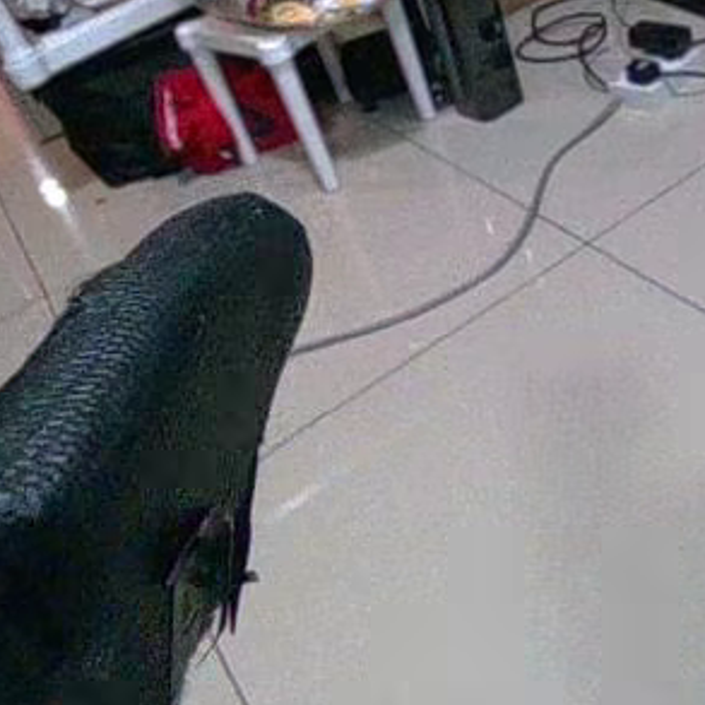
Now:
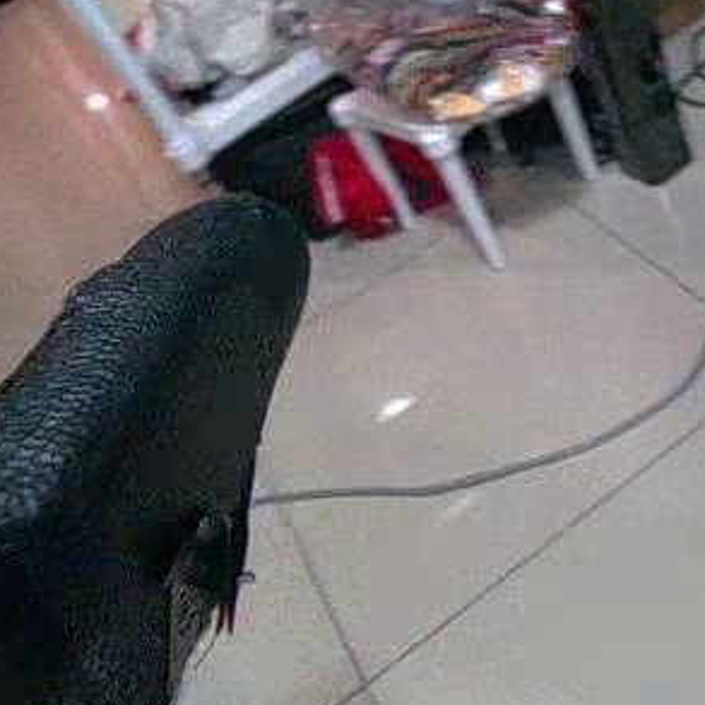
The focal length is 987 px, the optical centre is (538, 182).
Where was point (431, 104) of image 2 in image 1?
[269, 11]
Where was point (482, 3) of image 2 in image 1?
out of view
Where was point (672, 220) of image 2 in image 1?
[498, 146]
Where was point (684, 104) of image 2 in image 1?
[520, 60]
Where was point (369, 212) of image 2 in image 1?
[210, 146]
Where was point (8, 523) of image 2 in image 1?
on the gripper
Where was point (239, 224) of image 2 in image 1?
on the gripper
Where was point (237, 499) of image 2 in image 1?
on the gripper
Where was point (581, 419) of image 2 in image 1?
[395, 301]
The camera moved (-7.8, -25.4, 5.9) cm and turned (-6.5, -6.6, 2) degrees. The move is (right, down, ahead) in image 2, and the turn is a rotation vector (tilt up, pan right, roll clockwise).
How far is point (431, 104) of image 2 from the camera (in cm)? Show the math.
Match in image 1: (269, 11)
Lens distortion: small
With the camera's turn undone = (269, 11) rotated by (6.5, 6.6, -2) degrees = (375, -94)
Shift in y = -94 - 104 = -198 px
Pixels from centre = -94 - 182 = -276 px
Depth = (focal length * move down - pixels from centre * move ahead) / shift = (987 * (-25.4) - (-276) * 5.9) / (-198) = (-25069.8 - (-1628.4)) / (-198) = -23441.4 / (-198) = 118.4 cm
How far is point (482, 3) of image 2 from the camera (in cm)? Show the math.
Match in image 1: out of view, so can't triangulate
Depth by eye: about 113.9 cm
